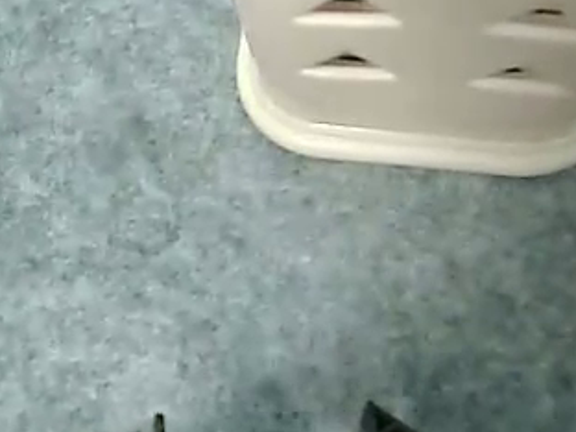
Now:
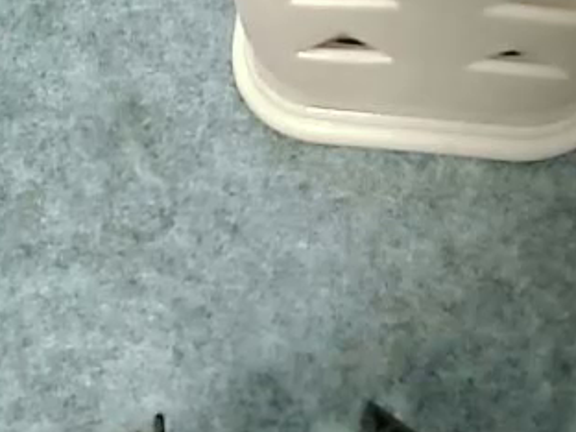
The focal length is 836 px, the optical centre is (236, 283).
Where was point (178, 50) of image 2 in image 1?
[183, 66]
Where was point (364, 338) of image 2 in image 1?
[368, 351]
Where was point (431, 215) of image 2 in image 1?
[433, 229]
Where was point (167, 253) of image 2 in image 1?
[172, 267]
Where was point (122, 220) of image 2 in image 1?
[128, 234]
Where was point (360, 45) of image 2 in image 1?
[364, 62]
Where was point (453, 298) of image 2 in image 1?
[455, 312]
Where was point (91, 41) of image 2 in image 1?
[97, 57]
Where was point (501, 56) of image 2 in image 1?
[503, 73]
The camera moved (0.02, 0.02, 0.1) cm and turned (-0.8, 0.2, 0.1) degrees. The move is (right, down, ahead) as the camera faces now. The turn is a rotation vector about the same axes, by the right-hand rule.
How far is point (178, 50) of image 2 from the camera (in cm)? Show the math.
In image 1: (183, 66)
Lens distortion: small
Without the rotation = (183, 66) rotated by (0.8, -0.2, -0.1) degrees = (179, 54)
Shift in y = 54 − 50 = 4 px, too small to triangulate
Depth by eye ≈ 12.2 cm
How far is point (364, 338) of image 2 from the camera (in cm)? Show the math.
In image 1: (368, 351)
Lens distortion: small
Without the rotation = (368, 351) rotated by (0.8, -0.2, -0.1) degrees = (365, 339)
Shift in x = 365 − 364 = 1 px, too small to triangulate
Depth by eye ≈ 11.5 cm
